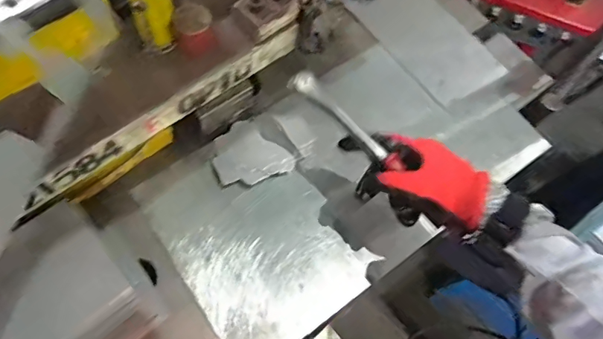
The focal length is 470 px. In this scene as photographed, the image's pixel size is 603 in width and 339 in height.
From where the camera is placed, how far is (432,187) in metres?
0.446

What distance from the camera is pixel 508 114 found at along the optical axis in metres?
0.677

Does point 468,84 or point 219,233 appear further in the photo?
point 468,84

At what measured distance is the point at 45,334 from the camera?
0.453m

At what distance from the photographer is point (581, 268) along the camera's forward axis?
1.341ft

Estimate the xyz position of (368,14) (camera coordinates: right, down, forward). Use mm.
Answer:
(99, -232, 698)

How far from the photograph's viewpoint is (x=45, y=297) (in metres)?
0.452

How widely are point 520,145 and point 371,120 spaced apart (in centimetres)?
20.1

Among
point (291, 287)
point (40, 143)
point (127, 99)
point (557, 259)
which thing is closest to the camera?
point (40, 143)

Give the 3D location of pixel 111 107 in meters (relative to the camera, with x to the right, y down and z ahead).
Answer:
(-0.199, -0.065, 0.470)

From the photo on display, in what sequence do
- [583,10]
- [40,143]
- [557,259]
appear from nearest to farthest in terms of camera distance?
1. [40,143]
2. [557,259]
3. [583,10]

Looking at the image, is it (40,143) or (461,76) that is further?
(461,76)

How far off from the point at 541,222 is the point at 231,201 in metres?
0.325

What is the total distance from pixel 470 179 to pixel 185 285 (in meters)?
0.327

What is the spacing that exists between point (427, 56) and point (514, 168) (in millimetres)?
200

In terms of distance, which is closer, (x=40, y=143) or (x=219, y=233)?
(x=40, y=143)

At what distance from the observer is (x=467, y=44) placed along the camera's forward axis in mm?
720

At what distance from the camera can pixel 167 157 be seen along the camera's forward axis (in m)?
0.574

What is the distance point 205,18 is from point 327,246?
11.84 inches

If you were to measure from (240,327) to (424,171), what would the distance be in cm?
26.5

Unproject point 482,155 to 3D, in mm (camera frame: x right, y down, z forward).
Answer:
(241, -20, 653)

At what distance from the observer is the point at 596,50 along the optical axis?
3.731 feet

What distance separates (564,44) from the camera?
3.737 ft
